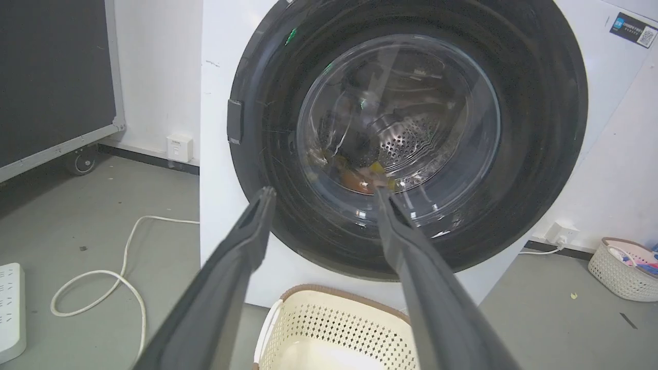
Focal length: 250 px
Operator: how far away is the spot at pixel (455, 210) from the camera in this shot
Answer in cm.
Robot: around 41.5 centimetres
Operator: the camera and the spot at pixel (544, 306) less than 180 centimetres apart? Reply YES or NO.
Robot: YES
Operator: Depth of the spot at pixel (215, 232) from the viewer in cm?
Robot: around 50.3 centimetres
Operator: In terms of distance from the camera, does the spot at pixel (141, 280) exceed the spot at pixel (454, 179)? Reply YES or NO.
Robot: YES
